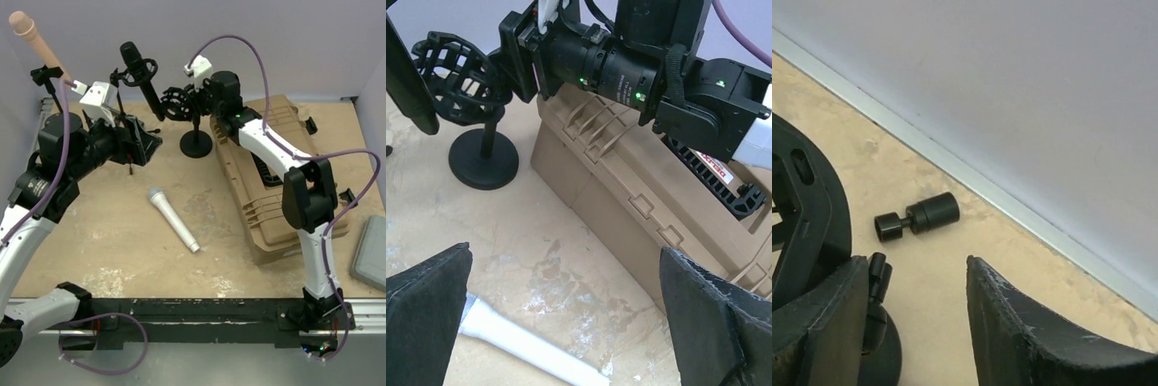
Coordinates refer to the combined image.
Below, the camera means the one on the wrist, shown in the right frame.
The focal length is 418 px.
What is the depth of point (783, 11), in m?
0.40
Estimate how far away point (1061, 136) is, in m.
0.33
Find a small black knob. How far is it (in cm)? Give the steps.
Location: (918, 216)
Endpoints: (876, 232), (958, 204)
Apparent size = √((958 - 876)² + (232 - 204)²) = 87 px
True size ≈ 7.4 cm
Distance = focal length × true size / apparent size = 418 × 7.4 / 87 = 35.6 cm
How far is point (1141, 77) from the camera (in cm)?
25.9
